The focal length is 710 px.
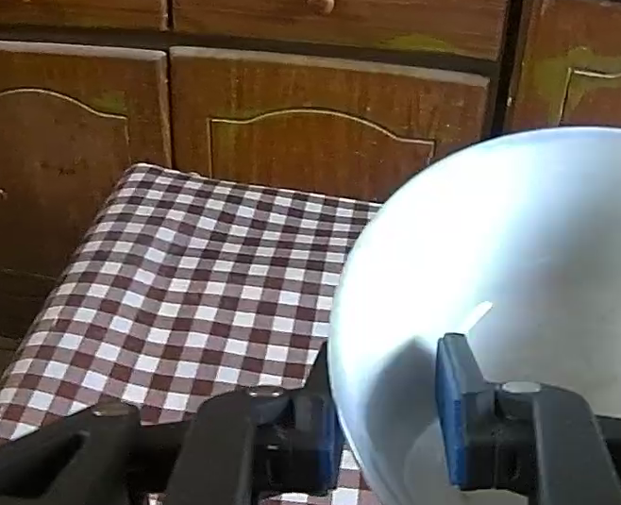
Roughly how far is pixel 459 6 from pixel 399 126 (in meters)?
0.155

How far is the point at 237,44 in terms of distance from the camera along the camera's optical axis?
2.493 ft

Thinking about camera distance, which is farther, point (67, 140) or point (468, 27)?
point (67, 140)

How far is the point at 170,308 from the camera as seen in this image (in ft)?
1.830

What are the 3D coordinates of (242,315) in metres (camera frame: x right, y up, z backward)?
(-0.055, -0.050, -0.555)

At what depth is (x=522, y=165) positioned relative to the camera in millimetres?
166

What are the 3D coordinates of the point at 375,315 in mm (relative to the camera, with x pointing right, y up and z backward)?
(13, -13, -142)

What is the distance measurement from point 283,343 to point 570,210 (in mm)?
379

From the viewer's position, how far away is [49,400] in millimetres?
462

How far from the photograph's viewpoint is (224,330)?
540 mm

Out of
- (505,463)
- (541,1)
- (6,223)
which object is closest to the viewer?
(505,463)

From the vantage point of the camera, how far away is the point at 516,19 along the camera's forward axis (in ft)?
2.283

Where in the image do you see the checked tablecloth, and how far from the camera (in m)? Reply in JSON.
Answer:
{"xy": [174, 272], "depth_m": 0.590}

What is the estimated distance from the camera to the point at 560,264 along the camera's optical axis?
17.5 centimetres

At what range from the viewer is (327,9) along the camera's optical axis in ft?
2.335

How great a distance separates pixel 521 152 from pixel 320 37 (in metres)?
0.608

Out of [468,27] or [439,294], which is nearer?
[439,294]
